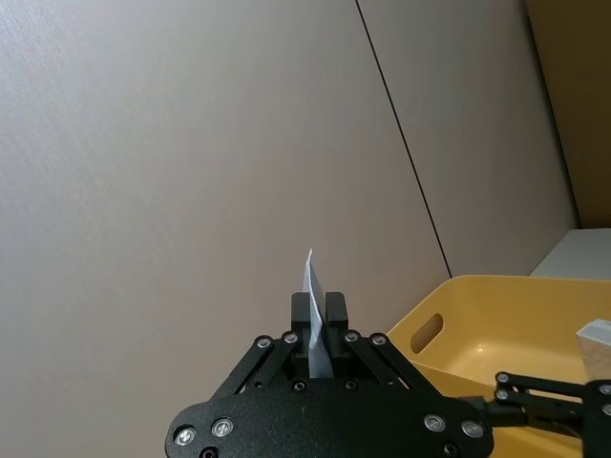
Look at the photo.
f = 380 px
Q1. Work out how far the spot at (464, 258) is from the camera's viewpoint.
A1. The camera is 61.6 centimeters from the spot at (464, 258).

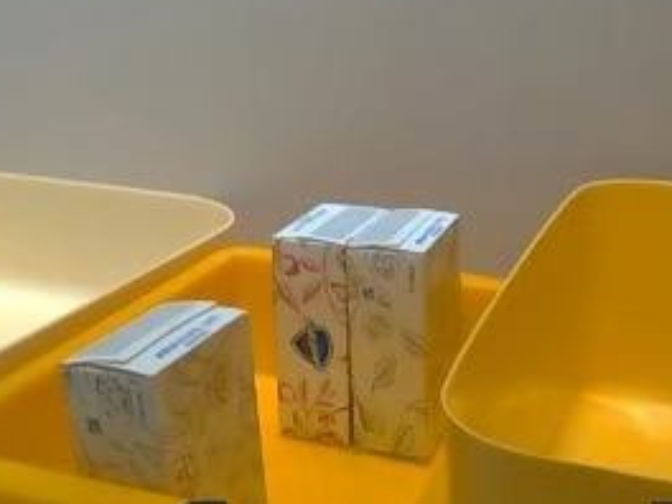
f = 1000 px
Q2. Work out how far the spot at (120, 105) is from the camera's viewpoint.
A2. The camera is 60.2 centimeters from the spot at (120, 105).

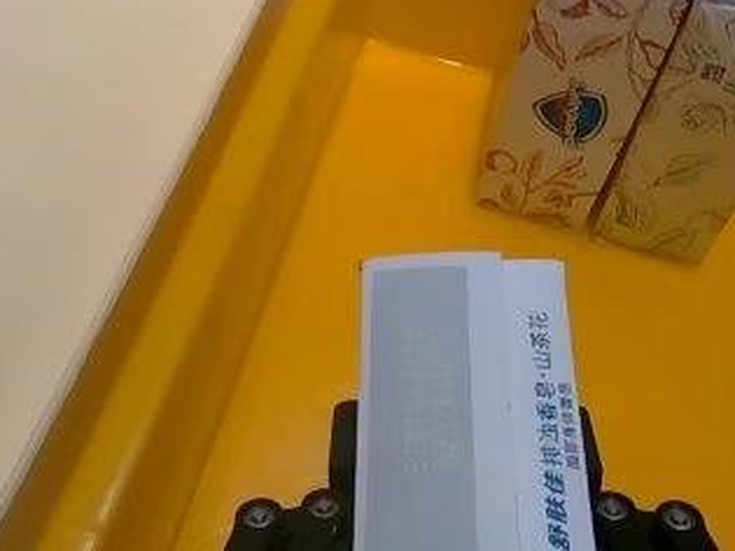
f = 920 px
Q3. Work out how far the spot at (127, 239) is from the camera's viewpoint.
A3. The camera is 26.9 centimeters from the spot at (127, 239).

